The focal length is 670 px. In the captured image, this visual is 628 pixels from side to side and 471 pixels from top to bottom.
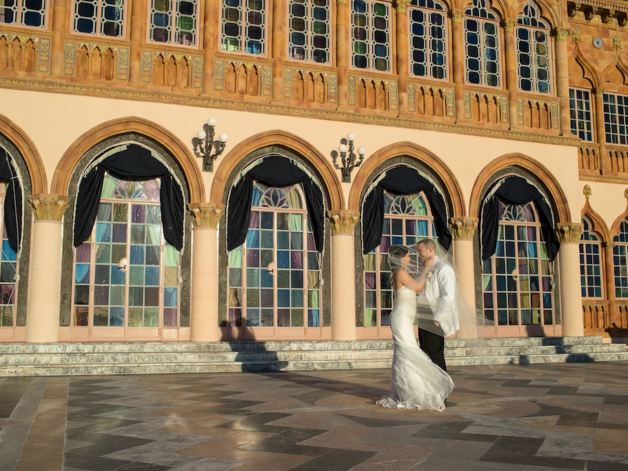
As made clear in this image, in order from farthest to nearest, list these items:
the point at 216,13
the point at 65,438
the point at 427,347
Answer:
the point at 216,13, the point at 427,347, the point at 65,438

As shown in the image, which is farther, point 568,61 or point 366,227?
point 568,61

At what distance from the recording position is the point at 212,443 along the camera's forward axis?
5401mm

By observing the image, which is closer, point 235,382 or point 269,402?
point 269,402

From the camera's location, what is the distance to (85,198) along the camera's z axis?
45.7 feet

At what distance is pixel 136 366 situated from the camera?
11802 mm

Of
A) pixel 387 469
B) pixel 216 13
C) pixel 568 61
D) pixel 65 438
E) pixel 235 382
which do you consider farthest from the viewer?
pixel 568 61

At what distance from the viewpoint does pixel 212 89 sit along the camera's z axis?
14.9 metres

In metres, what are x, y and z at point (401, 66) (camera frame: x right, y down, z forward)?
(2.16, -4.16, 16.44)

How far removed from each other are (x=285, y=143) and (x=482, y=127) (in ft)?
17.3

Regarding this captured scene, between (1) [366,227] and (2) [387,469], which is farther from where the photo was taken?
(1) [366,227]

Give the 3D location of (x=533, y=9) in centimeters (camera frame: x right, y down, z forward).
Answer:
(598, -613, 1821)

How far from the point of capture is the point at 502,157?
1711 cm

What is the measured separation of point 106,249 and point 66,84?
11.7 feet

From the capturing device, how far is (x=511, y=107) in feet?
57.1

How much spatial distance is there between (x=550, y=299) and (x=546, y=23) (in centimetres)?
748

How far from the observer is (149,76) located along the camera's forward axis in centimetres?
1462

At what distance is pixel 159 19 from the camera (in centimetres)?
1497

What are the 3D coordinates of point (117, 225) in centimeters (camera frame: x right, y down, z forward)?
(-427, -22, 1442)

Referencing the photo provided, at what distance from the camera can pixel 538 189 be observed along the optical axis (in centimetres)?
1766

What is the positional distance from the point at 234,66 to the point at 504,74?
720cm

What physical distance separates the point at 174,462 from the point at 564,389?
614 cm

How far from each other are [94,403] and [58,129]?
7.92m
